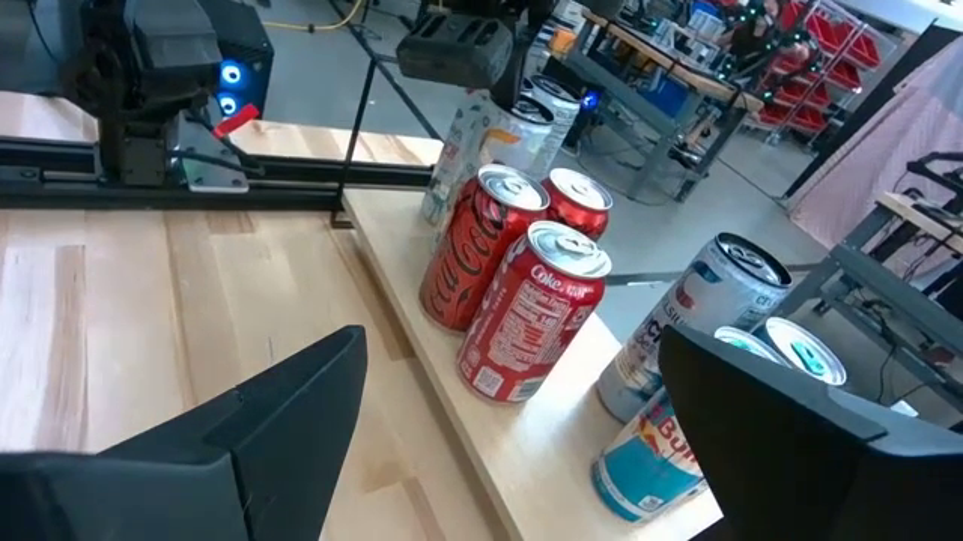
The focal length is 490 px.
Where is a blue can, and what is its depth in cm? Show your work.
Location: (647, 474)
Edges: (624, 429), (668, 506)
Size in the image = √((668 - 624)² + (506 - 429)²) = 89 px
Actual size ≈ 5.2 cm
Distance from the camera = focal length × actual size / size in the image = 490 × 5.2 / 89 = 28.6 cm
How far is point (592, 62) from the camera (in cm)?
337.8
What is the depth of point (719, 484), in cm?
8.6
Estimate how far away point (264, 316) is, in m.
0.39
